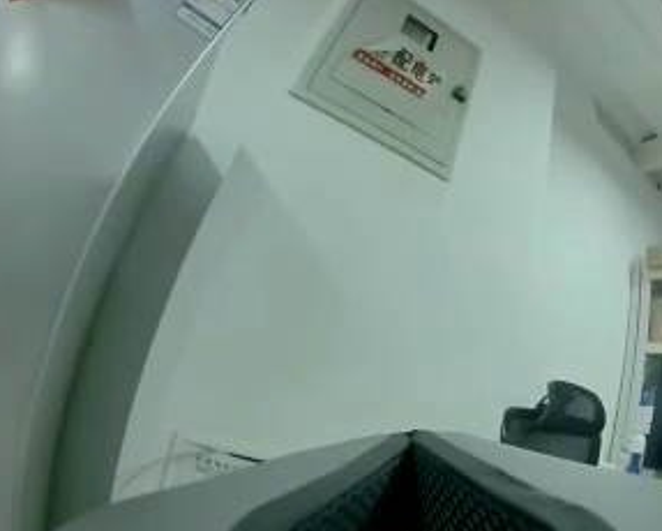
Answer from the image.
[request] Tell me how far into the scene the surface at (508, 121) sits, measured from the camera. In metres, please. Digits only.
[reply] 1.006
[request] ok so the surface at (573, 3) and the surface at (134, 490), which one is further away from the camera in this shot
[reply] surface at (573, 3)
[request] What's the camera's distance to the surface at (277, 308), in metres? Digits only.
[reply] 0.727
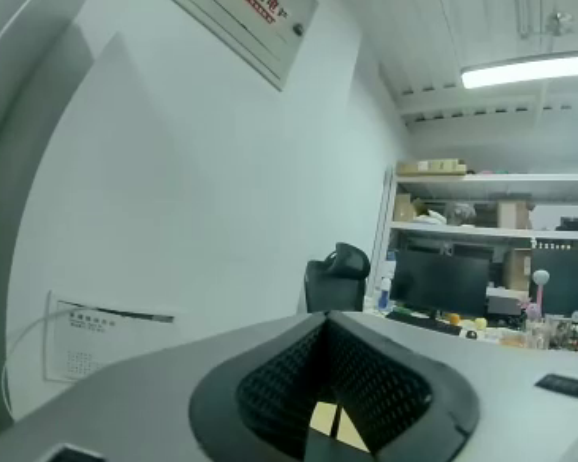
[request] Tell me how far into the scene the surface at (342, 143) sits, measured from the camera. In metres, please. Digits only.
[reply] 1.432
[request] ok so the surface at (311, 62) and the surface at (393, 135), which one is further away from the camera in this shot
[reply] surface at (393, 135)
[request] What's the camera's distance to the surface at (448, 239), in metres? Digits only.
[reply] 1.964
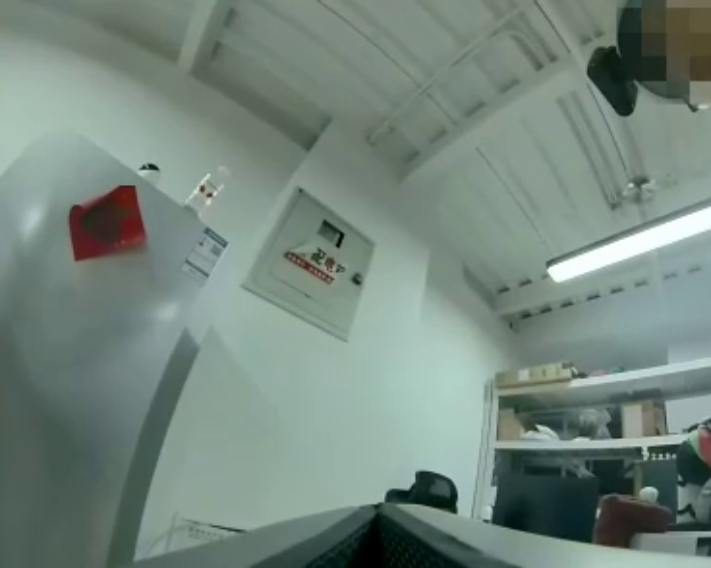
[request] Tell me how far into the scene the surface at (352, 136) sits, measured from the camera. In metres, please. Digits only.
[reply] 1.747
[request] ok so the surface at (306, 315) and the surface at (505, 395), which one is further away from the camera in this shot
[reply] surface at (505, 395)
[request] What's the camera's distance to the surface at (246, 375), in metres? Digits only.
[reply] 0.909
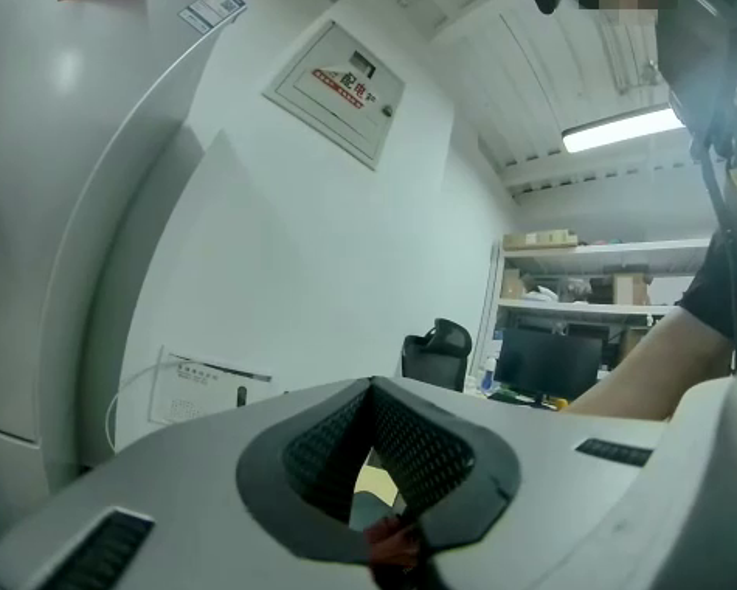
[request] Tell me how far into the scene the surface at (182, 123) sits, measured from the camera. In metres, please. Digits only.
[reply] 0.538
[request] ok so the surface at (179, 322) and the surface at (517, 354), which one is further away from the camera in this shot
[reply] surface at (517, 354)
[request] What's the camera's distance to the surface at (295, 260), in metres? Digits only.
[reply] 0.665
